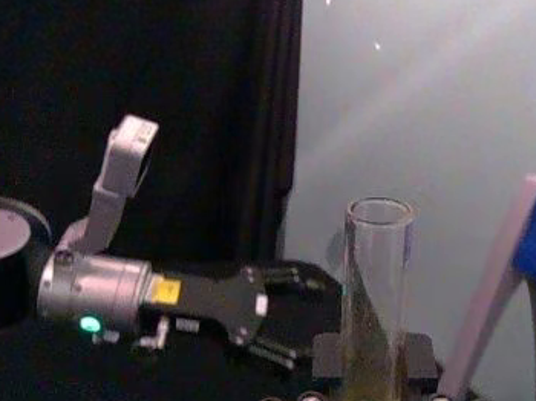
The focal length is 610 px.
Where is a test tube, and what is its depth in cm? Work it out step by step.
Pixel: (375, 222)
Endpoints: (341, 333), (403, 338)
Size in the image = sqrt((403 - 341)**2 + (338 - 333)**2) = 62 px
True size ~ 1.5 cm
Distance from the camera = focal length * true size / size in the image = 610 * 1.5 / 62 = 14.8 cm
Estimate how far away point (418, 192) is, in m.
0.794
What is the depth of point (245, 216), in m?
1.150
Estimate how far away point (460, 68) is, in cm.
72.5
